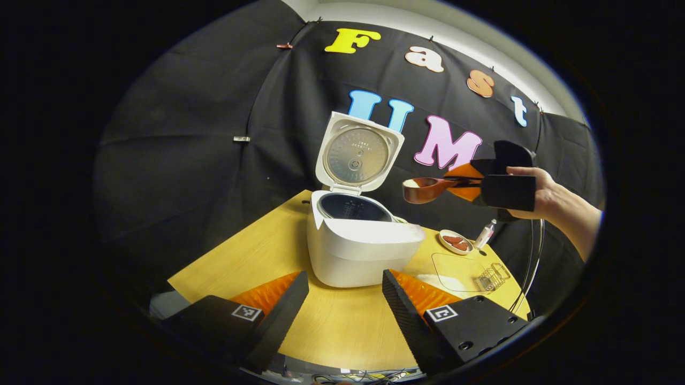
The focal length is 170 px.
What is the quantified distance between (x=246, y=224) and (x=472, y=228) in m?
1.422

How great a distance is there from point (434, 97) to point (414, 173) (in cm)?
50.3

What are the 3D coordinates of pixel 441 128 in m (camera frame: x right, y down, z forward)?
(0.499, -0.406, 0.720)

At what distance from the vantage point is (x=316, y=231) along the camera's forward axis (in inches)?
13.23

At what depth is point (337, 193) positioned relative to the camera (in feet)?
1.721

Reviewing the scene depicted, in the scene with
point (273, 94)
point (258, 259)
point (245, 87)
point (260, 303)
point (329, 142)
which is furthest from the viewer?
point (273, 94)

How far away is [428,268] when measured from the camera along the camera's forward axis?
484 mm

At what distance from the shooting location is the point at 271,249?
402 mm

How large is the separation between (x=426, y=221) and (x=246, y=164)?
1066mm

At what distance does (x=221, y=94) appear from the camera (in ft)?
1.543

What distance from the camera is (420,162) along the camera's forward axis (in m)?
0.802

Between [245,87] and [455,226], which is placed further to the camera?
[455,226]

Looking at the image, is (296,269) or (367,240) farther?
(296,269)

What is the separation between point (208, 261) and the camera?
27.6cm

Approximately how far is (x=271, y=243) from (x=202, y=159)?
22.16 inches

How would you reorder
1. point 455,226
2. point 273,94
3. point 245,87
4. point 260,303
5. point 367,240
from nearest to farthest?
point 260,303, point 367,240, point 245,87, point 273,94, point 455,226

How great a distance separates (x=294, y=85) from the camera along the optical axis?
27.62 inches

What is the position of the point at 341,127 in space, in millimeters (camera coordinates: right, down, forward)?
(-9, -216, 430)

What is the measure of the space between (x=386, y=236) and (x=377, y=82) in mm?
863

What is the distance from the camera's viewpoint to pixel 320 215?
386mm

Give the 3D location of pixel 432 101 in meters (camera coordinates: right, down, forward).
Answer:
(0.462, -0.572, 0.681)

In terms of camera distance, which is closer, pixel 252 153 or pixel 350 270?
pixel 350 270

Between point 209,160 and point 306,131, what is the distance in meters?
0.515
